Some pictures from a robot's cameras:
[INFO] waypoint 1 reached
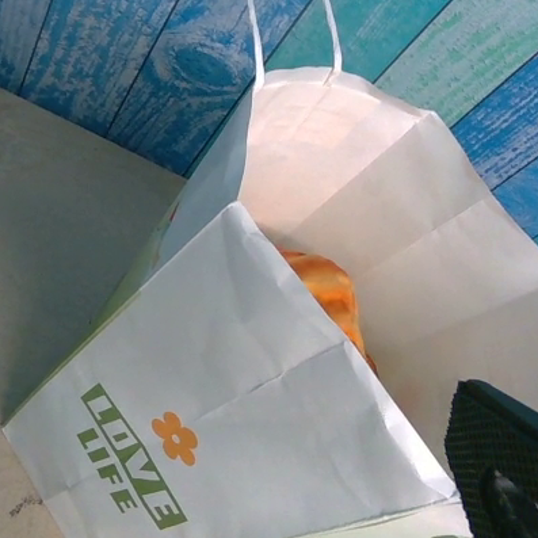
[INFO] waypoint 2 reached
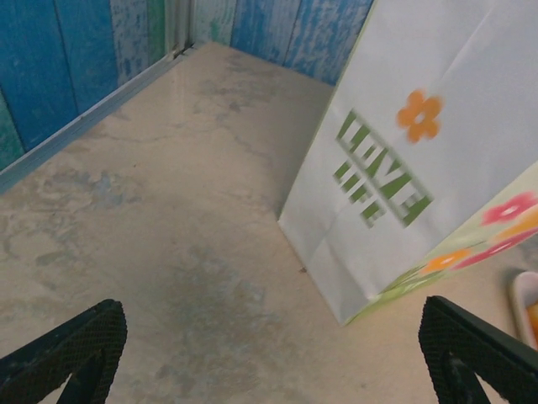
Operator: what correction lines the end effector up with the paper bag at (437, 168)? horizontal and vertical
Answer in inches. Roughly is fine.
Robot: Slide 3 in right and 1 in up.
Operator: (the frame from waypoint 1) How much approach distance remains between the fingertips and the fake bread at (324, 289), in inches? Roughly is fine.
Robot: Approx. 7 in.
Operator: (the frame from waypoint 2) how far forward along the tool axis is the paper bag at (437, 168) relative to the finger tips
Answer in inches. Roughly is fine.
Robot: Looks like 3 in.
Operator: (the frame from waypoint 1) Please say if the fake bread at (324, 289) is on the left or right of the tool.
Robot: The answer is right.
